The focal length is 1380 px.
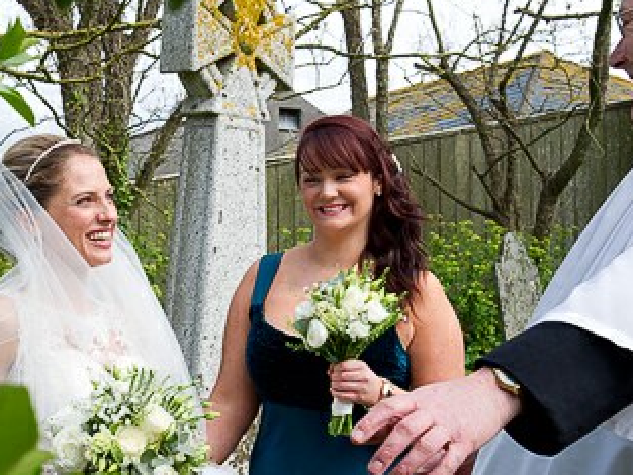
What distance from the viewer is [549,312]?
8.63ft

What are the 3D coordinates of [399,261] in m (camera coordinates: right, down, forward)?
(0.30, 0.09, 5.03)

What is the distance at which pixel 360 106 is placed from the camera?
46.9ft

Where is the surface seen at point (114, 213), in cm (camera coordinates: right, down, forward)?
(-69, -8, 469)

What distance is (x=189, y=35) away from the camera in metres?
6.22

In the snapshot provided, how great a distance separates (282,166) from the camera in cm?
1547

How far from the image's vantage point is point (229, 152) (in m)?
6.42

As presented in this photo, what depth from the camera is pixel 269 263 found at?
16.9 feet

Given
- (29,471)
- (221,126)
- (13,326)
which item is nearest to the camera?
(29,471)

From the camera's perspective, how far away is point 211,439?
188 inches

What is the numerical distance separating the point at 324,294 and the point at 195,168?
2.13 metres

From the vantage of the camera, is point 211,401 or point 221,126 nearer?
point 211,401

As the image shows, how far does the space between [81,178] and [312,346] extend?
0.96 meters

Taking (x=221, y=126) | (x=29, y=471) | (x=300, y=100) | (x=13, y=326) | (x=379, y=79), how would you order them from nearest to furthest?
(x=29, y=471) → (x=13, y=326) → (x=221, y=126) → (x=379, y=79) → (x=300, y=100)

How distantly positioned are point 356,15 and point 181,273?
25.6ft

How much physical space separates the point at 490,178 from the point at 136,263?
416 inches

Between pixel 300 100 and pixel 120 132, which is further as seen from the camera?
pixel 300 100

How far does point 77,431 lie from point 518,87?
13309 millimetres

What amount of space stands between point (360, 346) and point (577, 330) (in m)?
1.90

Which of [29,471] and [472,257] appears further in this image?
[472,257]

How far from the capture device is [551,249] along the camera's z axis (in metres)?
14.8

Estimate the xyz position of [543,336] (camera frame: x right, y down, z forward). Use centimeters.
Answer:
(41, 18, 253)

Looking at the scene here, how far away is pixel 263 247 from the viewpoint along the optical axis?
6704 mm
